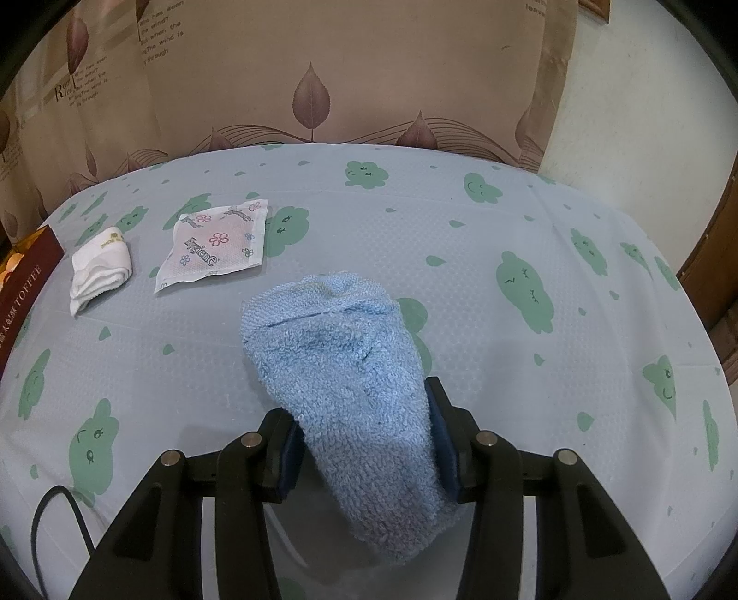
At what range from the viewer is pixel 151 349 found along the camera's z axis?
13.2 centimetres

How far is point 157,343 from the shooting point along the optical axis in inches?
5.31

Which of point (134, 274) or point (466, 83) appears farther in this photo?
point (466, 83)

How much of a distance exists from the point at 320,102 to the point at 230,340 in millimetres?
322

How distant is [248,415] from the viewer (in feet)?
0.377

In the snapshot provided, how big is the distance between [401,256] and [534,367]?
10.9 cm

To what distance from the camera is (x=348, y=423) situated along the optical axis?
0.287 ft

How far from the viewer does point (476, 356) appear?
0.458ft

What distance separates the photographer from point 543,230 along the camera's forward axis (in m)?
0.225

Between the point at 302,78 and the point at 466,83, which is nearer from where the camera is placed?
the point at 466,83

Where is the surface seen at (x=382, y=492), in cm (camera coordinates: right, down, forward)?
(0.5, 5.6, 7.7)

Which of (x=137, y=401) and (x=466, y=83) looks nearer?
(x=137, y=401)

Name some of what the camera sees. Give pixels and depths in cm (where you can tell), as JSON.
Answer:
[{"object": "flowered sachet", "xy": [214, 245], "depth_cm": 17.9}, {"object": "folded white cloth", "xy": [99, 266]}, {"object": "rolled light blue towel", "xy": [336, 351], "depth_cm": 10.0}]

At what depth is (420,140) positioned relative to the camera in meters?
0.313

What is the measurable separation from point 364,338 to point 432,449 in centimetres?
4.7

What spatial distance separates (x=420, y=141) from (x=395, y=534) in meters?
0.385

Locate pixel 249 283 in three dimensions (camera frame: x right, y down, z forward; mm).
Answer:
(-74, -19, 167)

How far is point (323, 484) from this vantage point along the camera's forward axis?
9.9cm
